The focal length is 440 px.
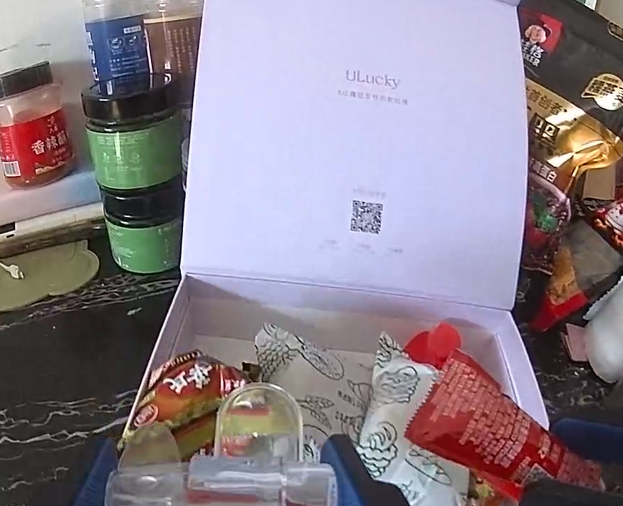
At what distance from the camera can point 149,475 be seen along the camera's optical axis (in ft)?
0.293

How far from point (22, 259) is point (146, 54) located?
0.221m

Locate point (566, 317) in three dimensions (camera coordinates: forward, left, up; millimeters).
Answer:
(351, -238, -47)

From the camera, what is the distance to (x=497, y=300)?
27.8 cm

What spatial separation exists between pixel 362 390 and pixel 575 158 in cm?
24.8

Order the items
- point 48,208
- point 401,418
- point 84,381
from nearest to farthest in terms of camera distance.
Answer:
point 401,418 < point 84,381 < point 48,208

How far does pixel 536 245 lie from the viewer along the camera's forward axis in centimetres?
33.1

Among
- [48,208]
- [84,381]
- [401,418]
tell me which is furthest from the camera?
[48,208]

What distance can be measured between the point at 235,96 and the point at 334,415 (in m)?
0.197

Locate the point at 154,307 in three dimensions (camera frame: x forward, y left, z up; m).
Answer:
(0.318, 0.120, -0.041)

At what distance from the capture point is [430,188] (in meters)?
0.270

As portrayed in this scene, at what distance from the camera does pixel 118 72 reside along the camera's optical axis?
1.062ft

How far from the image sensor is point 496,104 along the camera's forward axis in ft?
0.886

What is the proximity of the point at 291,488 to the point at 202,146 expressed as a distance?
0.221 m

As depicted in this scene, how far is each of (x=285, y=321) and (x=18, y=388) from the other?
0.633ft

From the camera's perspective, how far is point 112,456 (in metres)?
0.093

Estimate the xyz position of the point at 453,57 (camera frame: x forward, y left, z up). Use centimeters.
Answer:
(26.8, -10.2, 13.4)

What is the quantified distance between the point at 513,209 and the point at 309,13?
18.3 centimetres

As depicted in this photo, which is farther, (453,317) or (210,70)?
(453,317)

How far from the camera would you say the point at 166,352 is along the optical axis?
0.230m

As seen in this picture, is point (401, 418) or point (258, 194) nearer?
point (401, 418)

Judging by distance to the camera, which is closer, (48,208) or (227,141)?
(227,141)

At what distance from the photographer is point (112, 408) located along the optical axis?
242mm
